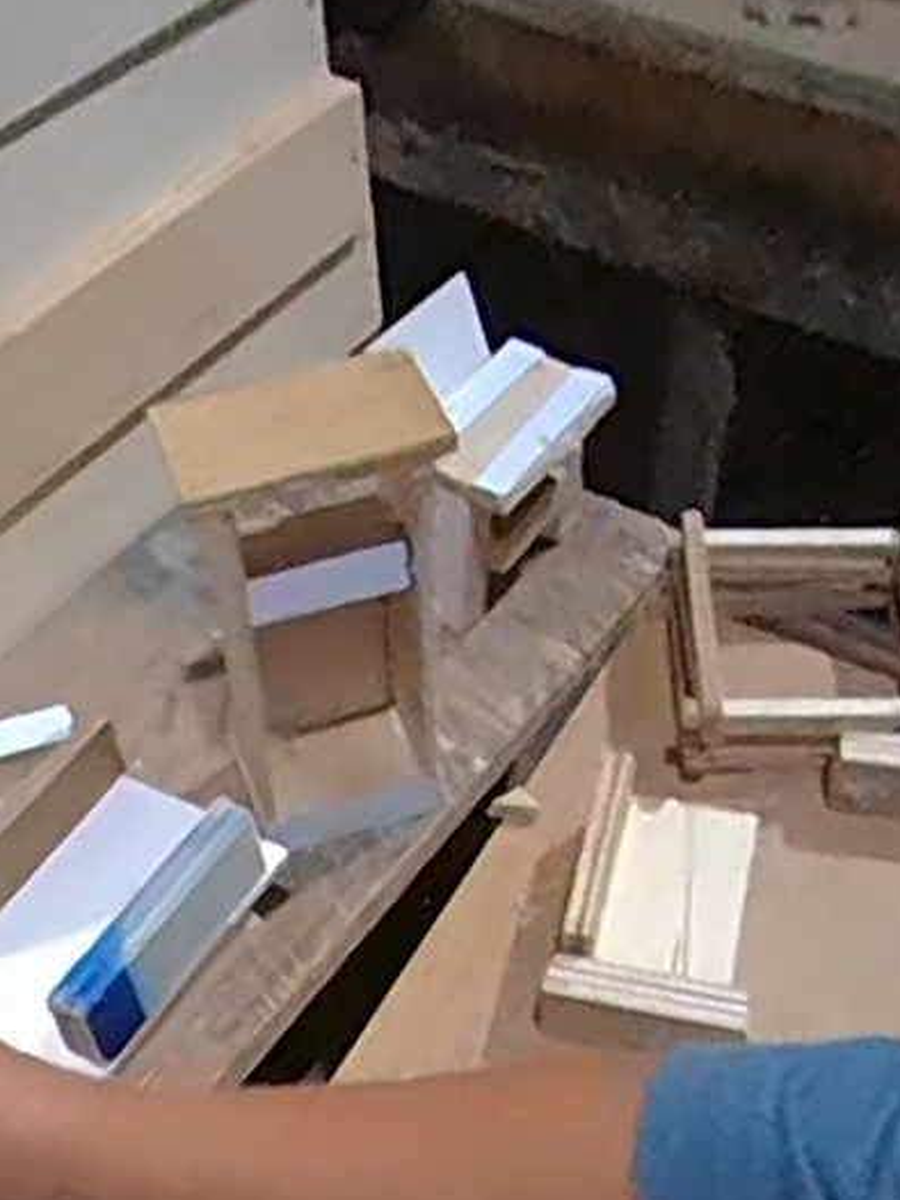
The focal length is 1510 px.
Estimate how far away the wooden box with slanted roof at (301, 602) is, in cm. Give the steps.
Endpoints: (285, 374), (397, 823)
Actual size ≈ 17.1 cm
Apparent size = sqrt((397 - 285)^2 + (823 - 374)^2) = 463 px
Distance = focal length * actual size / apparent size = 1510 * 17.1 / 463 = 55.8 cm
